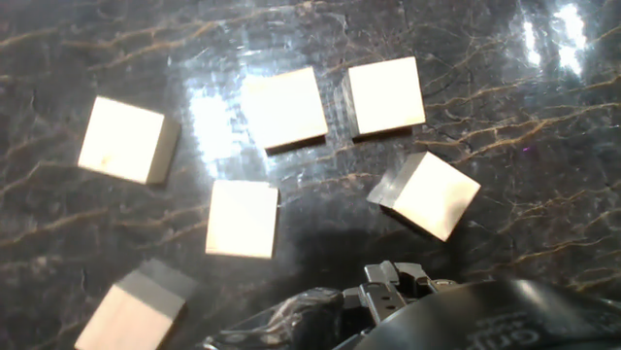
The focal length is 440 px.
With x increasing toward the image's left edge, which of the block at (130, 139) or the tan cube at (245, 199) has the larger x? The block.
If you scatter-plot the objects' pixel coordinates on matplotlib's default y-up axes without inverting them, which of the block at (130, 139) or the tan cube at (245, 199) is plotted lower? The block.
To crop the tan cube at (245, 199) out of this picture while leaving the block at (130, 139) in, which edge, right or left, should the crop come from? Right.
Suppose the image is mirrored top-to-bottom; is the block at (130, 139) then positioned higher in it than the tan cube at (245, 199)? No.
